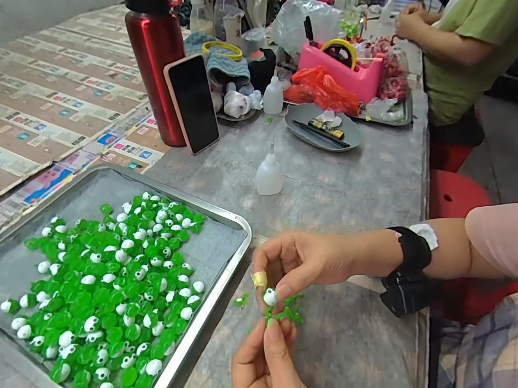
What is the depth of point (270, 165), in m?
0.390
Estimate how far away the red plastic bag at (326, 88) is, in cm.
56.2
